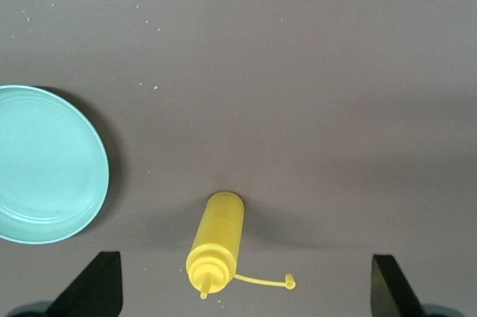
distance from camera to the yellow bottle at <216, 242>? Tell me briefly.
Approximately 39.4 cm.
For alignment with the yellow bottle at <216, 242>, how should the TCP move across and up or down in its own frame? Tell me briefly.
You'd move 4.5 cm left and 9.1 cm down.
